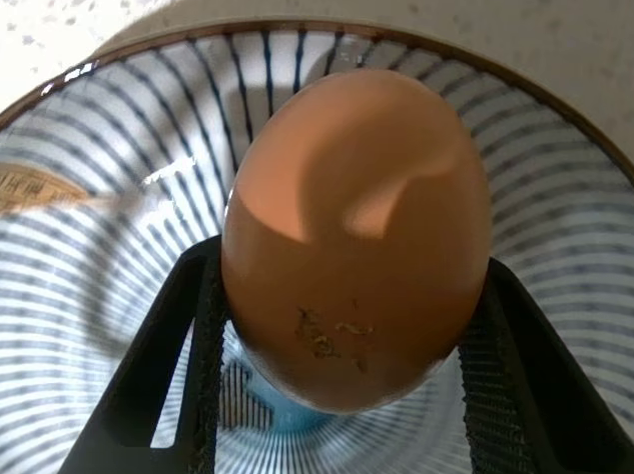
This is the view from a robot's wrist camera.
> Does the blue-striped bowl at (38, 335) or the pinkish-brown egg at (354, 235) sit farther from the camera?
That would be the blue-striped bowl.
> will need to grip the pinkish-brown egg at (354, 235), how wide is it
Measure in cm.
Maybe 4.3 cm.
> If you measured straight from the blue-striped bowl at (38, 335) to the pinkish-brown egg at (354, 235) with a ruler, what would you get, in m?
Best guess: 0.102 m.
